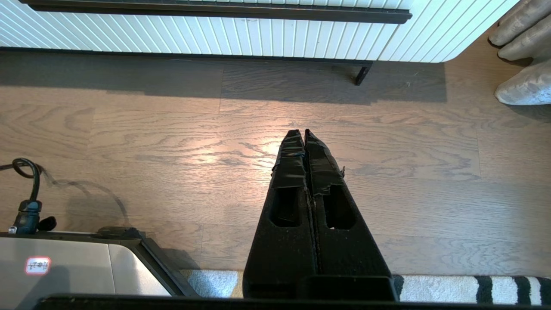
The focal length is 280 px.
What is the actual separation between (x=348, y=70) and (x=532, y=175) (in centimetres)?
48.6

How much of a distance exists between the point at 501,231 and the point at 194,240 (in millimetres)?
677

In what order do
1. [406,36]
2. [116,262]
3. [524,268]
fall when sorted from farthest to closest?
[524,268] → [406,36] → [116,262]

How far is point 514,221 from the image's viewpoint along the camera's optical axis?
609mm

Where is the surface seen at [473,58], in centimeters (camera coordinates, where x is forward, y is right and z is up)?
(68.9, 49.4, 24.3)

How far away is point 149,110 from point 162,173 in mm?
161

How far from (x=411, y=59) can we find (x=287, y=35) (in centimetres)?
26.0

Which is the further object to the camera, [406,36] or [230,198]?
[230,198]

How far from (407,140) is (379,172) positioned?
105 millimetres

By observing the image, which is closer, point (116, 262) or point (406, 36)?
point (116, 262)

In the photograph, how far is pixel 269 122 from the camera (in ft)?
2.18

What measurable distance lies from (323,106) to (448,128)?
300mm

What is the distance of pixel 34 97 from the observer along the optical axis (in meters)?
0.68

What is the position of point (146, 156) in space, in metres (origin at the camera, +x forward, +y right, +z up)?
(0.653, -0.306, -0.001)

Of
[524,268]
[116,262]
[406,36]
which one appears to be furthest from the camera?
[524,268]

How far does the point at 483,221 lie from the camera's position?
61.0cm

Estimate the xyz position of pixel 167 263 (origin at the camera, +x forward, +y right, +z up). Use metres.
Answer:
(0.411, -0.162, -0.160)

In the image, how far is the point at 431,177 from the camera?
632 mm

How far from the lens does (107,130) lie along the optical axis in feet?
2.19

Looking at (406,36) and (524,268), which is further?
(524,268)

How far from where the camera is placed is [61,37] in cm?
54.0

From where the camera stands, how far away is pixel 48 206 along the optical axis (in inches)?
24.82

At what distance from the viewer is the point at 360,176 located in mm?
635
